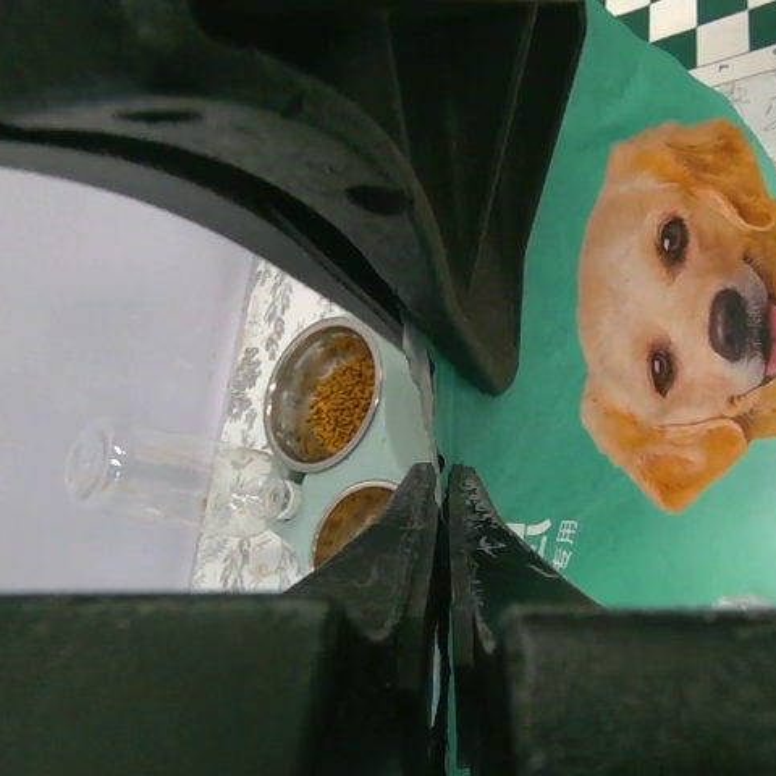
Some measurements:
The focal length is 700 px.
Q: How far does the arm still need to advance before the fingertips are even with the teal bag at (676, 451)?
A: 1.5 inches.
